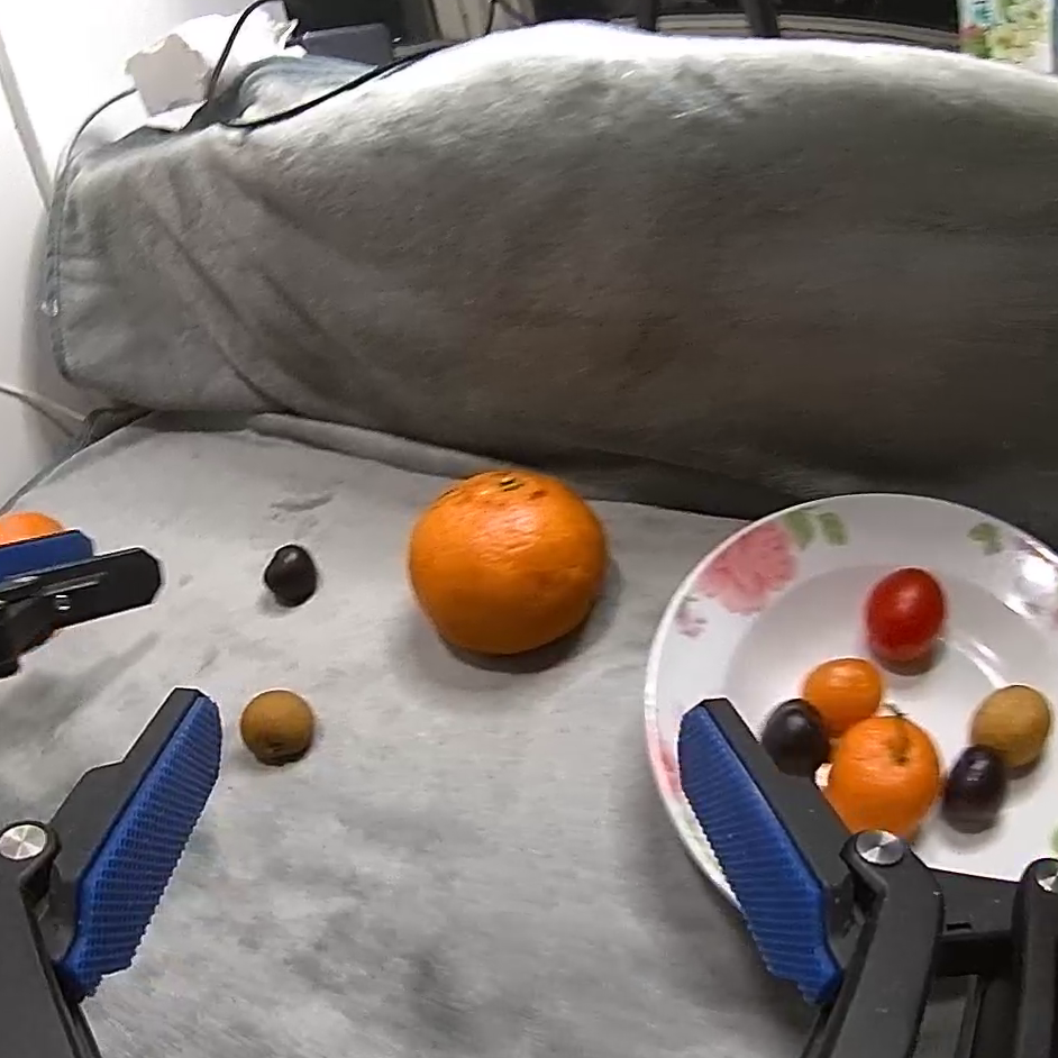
Teleop here, how wide is the large orange at <510, 553> so I can set the jaws? I need it in centimeters. Just the number. Answer: 7.0
In three-dimensional space, how far apart are the grey blanket at <441, 1004> and the tomato at <903, 613>? I need it in centimeters. Just the number. Answer: 18.9
Between the tomato at <903, 613> and the floral plate, which is nearer the lens? Answer: tomato
